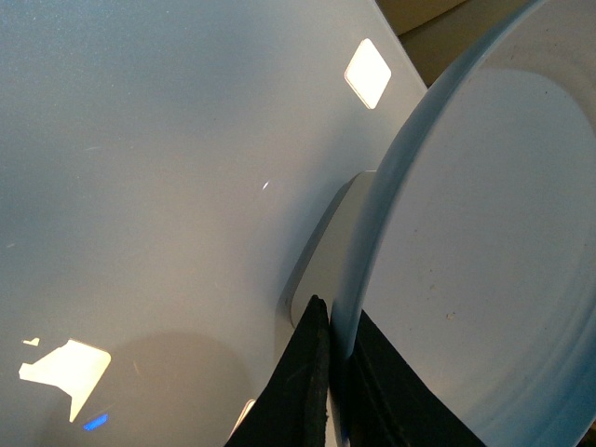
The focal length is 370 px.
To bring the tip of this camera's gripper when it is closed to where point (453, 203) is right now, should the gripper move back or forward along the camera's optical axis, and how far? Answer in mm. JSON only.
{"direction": "forward", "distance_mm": 26}

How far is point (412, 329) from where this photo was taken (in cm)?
13.4

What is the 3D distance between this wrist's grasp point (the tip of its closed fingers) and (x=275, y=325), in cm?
37.8

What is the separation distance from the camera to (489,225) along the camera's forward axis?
14.2cm

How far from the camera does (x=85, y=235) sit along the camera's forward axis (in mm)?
331

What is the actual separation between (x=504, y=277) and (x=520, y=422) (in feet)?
0.275

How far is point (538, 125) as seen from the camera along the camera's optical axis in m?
0.140

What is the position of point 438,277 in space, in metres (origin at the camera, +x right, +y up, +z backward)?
(0.051, -0.018, -0.134)

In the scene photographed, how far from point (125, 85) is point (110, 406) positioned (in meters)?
0.303

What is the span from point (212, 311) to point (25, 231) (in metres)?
0.191

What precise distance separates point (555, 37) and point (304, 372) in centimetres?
13.4

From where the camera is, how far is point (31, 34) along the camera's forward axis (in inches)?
11.67

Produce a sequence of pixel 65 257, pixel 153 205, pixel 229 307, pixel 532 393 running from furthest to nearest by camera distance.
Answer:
pixel 229 307 > pixel 153 205 > pixel 65 257 > pixel 532 393

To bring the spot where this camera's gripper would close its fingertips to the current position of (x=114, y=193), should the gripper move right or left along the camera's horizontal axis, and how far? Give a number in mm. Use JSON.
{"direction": "left", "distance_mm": 180}

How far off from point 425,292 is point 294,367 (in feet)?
0.248

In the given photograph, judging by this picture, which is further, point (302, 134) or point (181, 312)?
point (302, 134)

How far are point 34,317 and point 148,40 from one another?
10.65 inches

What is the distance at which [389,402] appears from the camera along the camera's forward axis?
0.065 meters

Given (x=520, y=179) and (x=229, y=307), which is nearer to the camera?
(x=520, y=179)

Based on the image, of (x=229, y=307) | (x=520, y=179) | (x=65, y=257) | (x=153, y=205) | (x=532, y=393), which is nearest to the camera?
(x=520, y=179)

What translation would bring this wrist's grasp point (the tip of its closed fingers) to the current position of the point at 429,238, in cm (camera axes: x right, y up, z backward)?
(3.6, 1.8, -2.4)

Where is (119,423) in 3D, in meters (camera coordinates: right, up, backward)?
(-0.172, -0.188, -0.355)

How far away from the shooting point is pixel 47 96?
0.306 metres

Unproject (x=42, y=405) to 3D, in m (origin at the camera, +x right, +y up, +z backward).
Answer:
(-0.219, -0.152, -0.316)

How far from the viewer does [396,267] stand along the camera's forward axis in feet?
0.396

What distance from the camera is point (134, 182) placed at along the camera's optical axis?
0.355 meters

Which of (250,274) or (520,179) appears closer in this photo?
(520,179)
